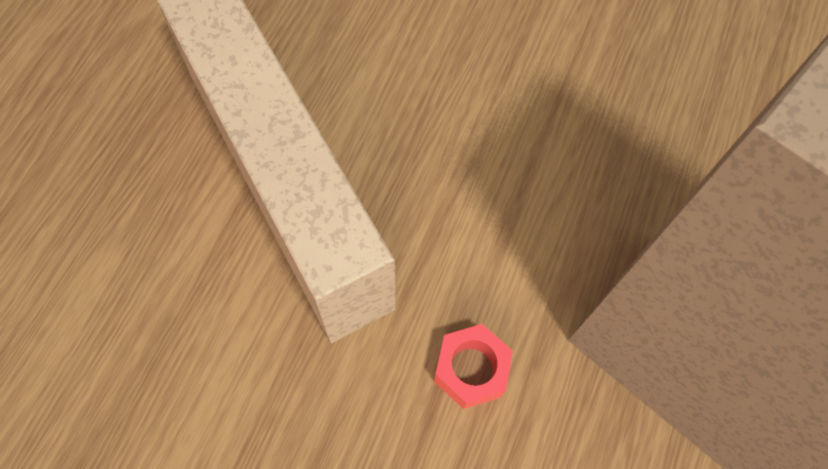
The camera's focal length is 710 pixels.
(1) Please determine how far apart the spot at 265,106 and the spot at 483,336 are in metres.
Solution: 0.11
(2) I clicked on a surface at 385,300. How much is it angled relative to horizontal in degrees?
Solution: 90
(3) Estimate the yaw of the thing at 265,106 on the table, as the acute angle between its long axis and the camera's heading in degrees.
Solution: 32
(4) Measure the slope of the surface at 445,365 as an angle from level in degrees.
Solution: 0
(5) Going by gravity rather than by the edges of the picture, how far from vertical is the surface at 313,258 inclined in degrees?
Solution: 90
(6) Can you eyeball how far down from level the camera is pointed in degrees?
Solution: 67
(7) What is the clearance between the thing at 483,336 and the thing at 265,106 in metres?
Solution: 0.02
